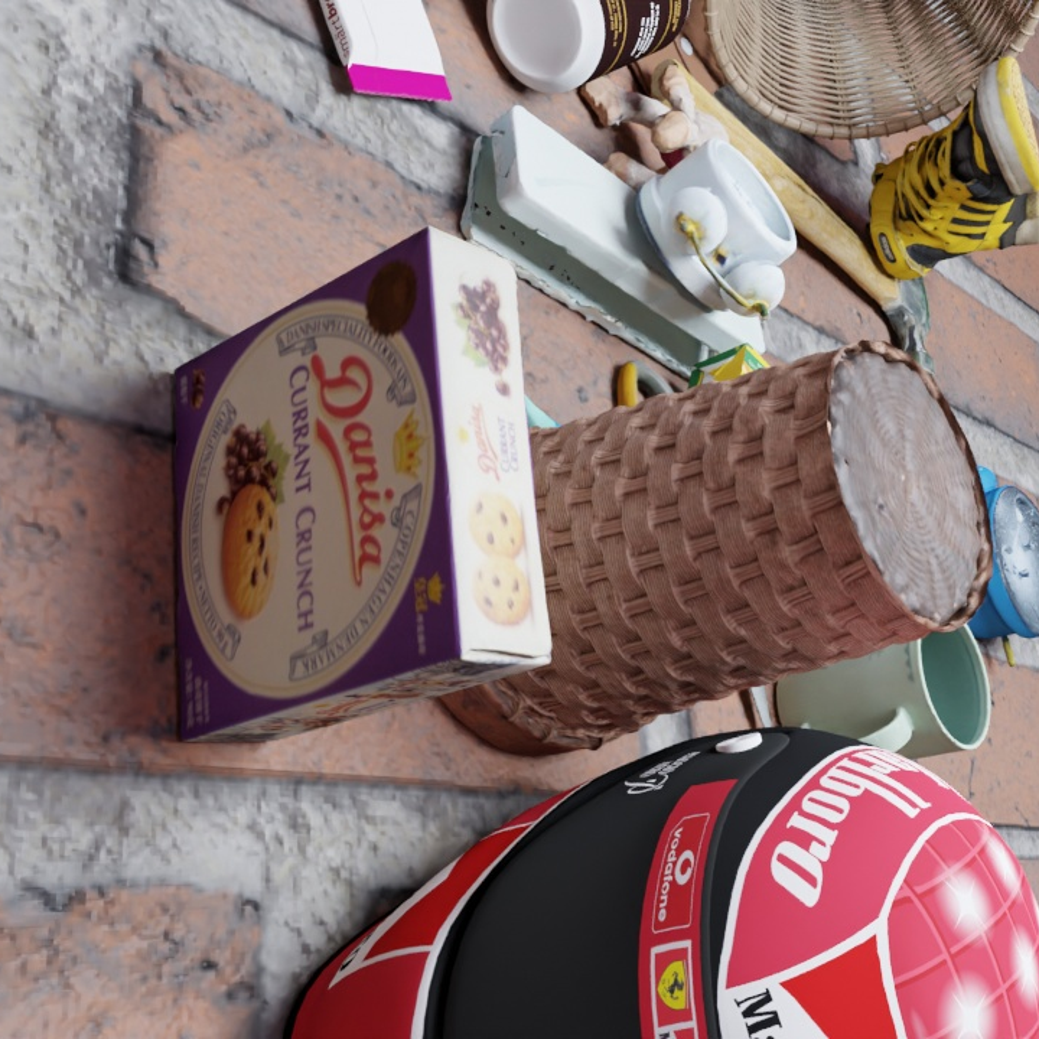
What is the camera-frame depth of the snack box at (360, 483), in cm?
45.8
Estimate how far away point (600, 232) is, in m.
0.69
